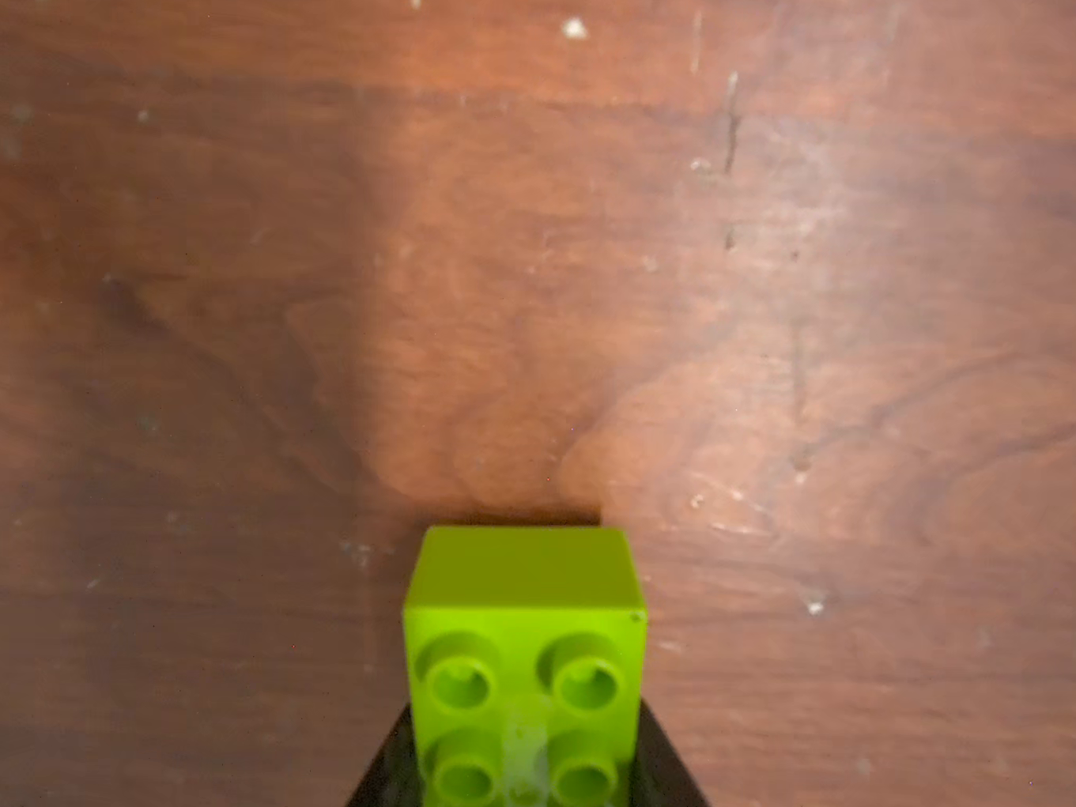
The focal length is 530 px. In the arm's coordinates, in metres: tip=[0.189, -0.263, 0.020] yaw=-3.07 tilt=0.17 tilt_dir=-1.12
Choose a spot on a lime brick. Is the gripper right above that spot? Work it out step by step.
Lime brick: pixel (525, 646)
Going straight down, the gripper lands at: (530, 714)
Error right in the image ≈ 0.001 m
Error up in the image ≈ 0.027 m
Image right, in the arm's axes = (cos(yaw), sin(yaw)) = (cos(-3.07), sin(-3.07)) = (-0.997, -0.072)
Image up, in the arm's axes = (-sin(yaw), cos(yaw)) = (0.072, -0.997)
Move = error right × image right + error up × image up = 0.001 × (-0.997, -0.072) + 0.027 × (0.072, -0.997) = (0.001, -0.027) m
Target = tip + move = (0.189, -0.263) + (0.001, -0.027) = (0.190, -0.290) m
Distance to move = √(0.001² + (-0.027)²) = 0.027 m
Lined up (within 0.02 m)? 0.027 ≥ 0.02, so no
